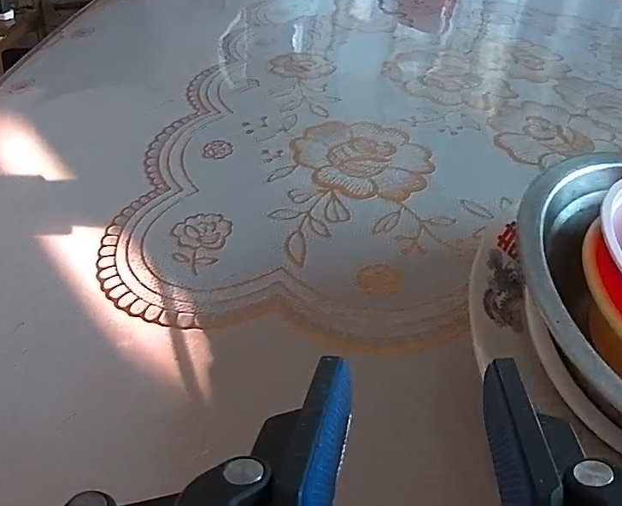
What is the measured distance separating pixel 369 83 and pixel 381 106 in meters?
0.038

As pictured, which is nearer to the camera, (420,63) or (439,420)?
(439,420)

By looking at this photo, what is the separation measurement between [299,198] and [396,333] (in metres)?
0.105

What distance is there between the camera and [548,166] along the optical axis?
0.331 metres

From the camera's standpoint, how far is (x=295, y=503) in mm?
74

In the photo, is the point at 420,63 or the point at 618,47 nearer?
the point at 420,63

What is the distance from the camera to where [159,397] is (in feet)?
0.669

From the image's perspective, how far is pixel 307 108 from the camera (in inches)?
14.63

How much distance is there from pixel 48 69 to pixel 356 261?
360 mm

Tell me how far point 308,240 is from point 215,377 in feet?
0.298

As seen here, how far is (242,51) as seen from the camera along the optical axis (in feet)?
1.452

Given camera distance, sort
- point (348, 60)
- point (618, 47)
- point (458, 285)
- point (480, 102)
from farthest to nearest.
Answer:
1. point (618, 47)
2. point (348, 60)
3. point (480, 102)
4. point (458, 285)

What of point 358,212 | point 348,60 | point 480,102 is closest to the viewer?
point 358,212

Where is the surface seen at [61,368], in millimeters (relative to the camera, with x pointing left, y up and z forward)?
(113, -51, 211)

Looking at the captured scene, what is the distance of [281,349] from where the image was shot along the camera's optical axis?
22.3 cm

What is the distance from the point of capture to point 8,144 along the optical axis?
0.337 m

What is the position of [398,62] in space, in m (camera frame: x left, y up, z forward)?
(-0.073, 0.168, 0.437)

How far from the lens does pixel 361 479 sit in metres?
0.181

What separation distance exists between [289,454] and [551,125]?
0.371m

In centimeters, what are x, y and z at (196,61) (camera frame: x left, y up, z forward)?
(10.4, 16.2, 42.7)

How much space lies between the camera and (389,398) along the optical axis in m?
0.205

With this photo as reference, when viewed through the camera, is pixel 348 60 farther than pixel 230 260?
Yes

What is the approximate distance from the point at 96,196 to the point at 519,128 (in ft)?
0.985
